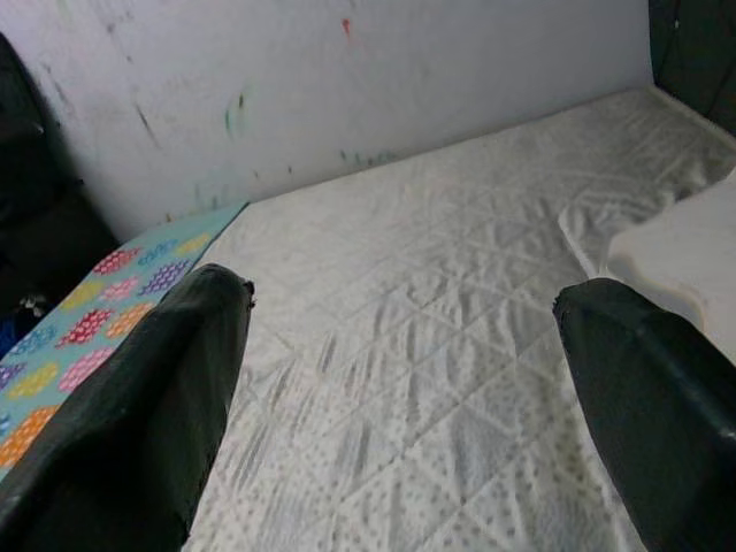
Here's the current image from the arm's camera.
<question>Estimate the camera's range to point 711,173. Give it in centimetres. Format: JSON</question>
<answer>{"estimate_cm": 77.5}</answer>
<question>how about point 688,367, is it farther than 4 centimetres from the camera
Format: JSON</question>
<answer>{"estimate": true}</answer>
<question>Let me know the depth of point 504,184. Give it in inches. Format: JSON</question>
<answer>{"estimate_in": 39.6}</answer>
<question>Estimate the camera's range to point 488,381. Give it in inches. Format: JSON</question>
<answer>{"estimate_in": 23.3}</answer>
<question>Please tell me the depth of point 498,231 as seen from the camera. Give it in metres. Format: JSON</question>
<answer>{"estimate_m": 0.868}</answer>
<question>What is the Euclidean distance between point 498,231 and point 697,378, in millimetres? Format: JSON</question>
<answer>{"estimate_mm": 831}</answer>
